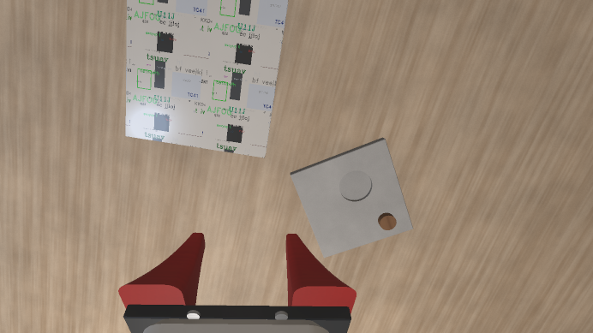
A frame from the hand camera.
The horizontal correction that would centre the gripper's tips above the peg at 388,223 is 5.2 in.
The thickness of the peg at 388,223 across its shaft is 0.6 in.
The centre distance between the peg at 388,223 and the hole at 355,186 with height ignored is 1.9 in.
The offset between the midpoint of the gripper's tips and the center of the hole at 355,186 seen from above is 3.6 in.
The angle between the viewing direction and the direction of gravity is 14°.
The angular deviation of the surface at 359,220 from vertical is 90°.
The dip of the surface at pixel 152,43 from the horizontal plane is 0°.
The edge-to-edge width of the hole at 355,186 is 1.3 in.
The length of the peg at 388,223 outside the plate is 0.3 in.
